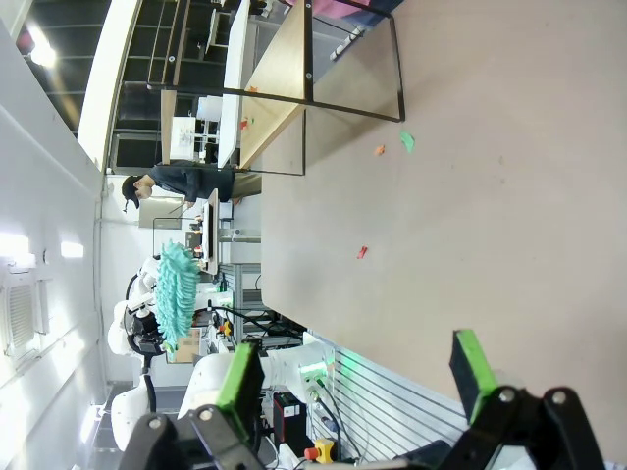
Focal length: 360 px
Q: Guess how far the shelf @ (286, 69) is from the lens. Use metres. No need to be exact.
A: about 0.51 metres
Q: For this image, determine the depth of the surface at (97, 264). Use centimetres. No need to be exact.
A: about 523 centimetres
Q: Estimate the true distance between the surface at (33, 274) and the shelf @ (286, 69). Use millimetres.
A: about 3557 millimetres
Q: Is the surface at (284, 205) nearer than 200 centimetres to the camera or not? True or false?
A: true
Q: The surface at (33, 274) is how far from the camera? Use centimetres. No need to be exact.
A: about 269 centimetres
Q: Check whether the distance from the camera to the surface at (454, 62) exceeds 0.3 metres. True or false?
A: true
